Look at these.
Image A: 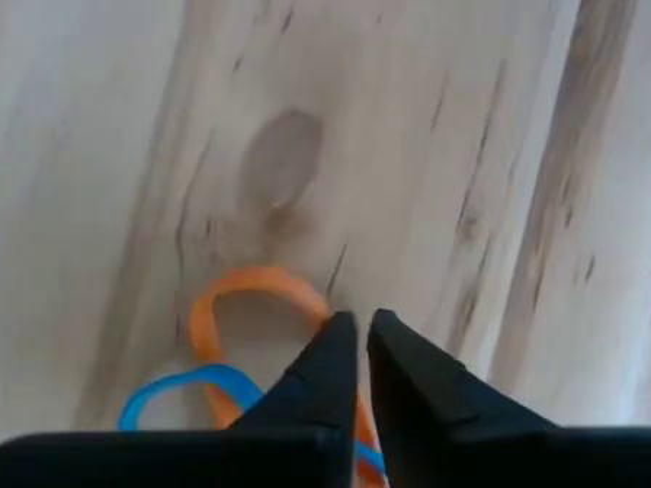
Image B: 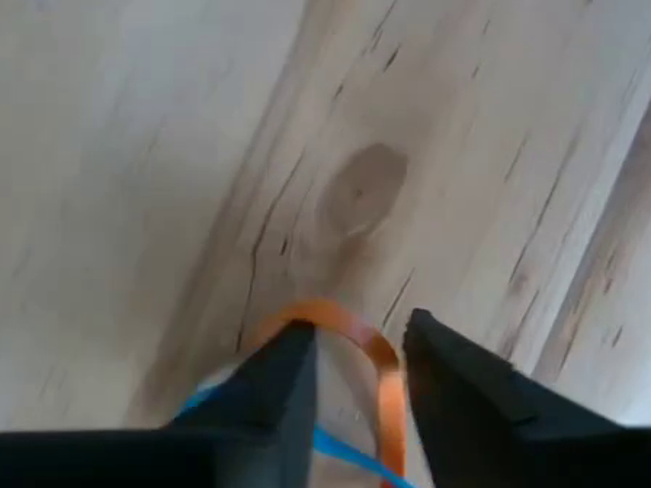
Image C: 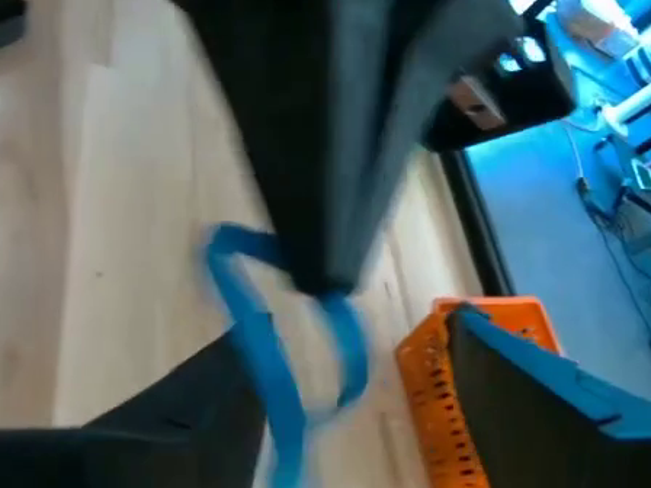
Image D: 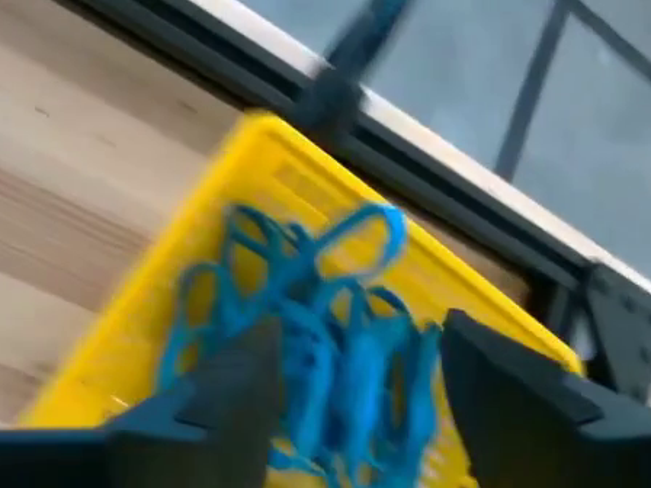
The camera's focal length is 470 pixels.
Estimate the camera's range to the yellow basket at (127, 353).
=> 6.6 in or so.
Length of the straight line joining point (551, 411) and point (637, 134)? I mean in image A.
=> 3.1 in
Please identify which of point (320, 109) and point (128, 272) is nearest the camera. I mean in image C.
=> Point (320, 109) sits closer.
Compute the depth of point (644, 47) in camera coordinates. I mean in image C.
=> About 162.1 in from the camera.
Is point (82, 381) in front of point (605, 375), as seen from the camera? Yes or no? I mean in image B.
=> yes
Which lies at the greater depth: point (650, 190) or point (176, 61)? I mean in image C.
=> The farther one is point (650, 190).
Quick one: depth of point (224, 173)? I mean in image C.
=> I'd say 12.5 in.
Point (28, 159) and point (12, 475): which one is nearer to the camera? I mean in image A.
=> Closer: point (12, 475)
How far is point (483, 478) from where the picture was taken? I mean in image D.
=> 3.3 in from the camera.
